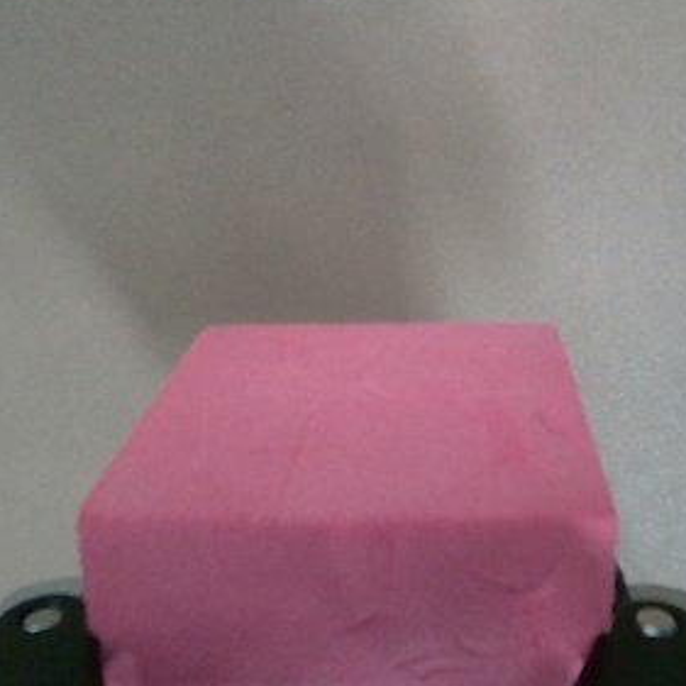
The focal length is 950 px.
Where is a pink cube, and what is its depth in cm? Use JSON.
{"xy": [345, 538], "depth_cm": 10.4}
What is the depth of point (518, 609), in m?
0.10
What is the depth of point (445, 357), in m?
0.15
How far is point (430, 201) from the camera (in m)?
0.22
